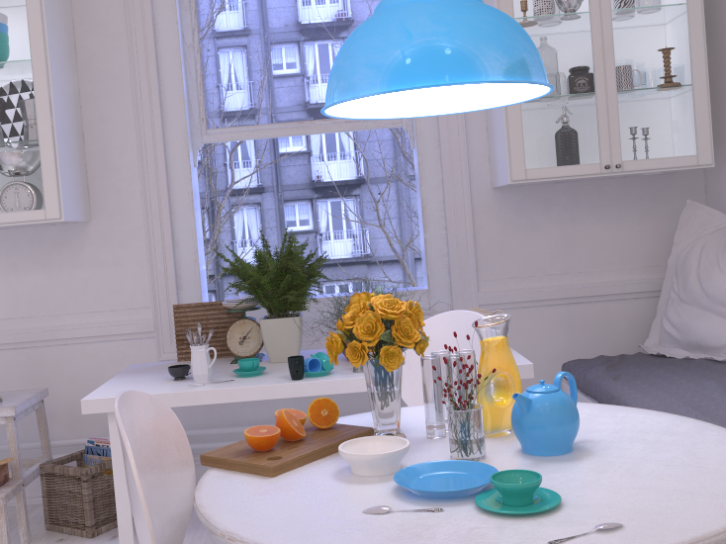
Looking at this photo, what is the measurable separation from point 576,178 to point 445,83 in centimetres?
181

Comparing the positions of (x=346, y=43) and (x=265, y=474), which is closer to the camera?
(x=265, y=474)

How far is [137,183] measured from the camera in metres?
3.87

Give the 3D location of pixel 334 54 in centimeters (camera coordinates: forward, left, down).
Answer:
(401, 13, -100)

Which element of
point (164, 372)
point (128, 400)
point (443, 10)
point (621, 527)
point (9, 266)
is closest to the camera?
point (621, 527)

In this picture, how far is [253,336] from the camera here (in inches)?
137

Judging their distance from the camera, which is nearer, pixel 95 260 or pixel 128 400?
pixel 128 400

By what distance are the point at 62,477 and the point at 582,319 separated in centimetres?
231

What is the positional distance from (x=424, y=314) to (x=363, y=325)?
6.58 feet

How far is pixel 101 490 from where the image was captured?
343 centimetres

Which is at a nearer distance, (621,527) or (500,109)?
(621,527)

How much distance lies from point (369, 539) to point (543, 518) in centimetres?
29

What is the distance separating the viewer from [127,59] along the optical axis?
384 centimetres

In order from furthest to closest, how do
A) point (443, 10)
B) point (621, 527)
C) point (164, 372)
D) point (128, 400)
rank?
point (164, 372)
point (443, 10)
point (128, 400)
point (621, 527)

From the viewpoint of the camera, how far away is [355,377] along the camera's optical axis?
294 cm

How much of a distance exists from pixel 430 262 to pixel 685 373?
119 centimetres

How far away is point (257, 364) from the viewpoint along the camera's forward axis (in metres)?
3.12

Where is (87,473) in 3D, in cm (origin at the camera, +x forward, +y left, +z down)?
(337, 106, 78)

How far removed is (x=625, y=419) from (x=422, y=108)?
0.98 meters

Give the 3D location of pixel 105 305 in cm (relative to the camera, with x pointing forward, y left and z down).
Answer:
(390, 116, 15)

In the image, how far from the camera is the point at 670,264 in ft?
12.5

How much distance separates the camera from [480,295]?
3927mm

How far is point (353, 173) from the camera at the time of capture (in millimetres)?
7227
